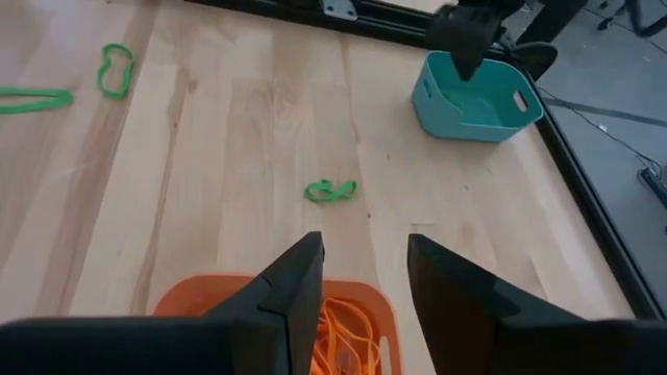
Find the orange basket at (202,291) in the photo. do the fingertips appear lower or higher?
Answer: higher
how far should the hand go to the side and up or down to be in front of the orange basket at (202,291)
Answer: left 98 millimeters / down 86 millimeters
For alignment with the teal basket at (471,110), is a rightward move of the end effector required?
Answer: yep
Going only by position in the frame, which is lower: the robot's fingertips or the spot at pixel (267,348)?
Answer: the spot at pixel (267,348)
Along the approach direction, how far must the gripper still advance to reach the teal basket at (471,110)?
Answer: 392 millimeters
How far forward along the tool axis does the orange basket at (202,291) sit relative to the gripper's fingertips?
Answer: 89 millimeters
